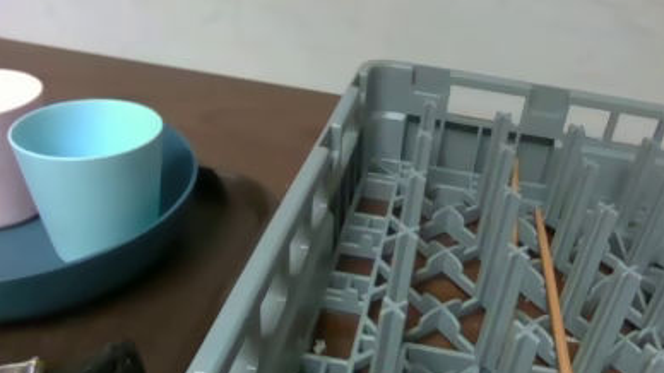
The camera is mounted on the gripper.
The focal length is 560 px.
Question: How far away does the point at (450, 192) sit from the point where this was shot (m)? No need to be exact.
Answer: 0.43 m

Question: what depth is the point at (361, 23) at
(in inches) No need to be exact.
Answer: 23 in

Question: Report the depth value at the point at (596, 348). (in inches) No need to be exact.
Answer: 10 in

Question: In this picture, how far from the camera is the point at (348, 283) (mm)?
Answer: 340 mm

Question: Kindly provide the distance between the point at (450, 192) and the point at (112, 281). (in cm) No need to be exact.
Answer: 25 cm

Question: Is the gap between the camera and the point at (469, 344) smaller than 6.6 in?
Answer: no

